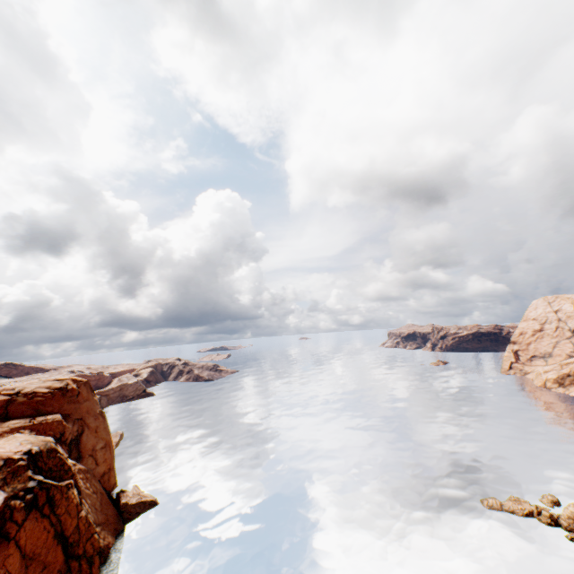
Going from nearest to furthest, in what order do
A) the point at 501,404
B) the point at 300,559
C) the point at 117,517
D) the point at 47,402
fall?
the point at 300,559 → the point at 117,517 → the point at 47,402 → the point at 501,404

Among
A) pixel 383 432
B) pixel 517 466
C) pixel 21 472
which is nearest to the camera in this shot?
pixel 21 472

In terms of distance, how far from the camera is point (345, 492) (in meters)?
42.9

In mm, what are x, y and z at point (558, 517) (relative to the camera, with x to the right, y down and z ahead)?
(32022, 27153, 33875)

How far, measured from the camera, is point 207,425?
77312mm

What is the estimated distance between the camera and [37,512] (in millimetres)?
25250

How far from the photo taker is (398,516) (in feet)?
122

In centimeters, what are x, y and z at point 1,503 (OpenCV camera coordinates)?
(-2323, 1762, 2334)

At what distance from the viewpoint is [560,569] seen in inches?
1101

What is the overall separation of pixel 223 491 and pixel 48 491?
1039 inches

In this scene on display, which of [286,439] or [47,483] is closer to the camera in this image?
[47,483]

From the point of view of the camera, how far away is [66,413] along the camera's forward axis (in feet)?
145

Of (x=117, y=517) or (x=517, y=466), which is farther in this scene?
(x=517, y=466)

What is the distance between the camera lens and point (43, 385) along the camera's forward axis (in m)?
45.0

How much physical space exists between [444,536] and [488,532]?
206 inches

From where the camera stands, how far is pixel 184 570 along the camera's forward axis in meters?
31.3

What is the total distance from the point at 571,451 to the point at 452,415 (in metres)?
22.7

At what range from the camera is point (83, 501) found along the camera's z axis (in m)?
35.2

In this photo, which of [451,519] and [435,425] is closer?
[451,519]

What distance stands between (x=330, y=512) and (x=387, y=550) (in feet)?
28.8

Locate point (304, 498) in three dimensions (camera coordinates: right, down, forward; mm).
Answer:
(2586, 31231, 42438)

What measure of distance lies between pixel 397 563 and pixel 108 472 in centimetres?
4536

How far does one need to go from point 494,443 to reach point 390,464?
21.8 m
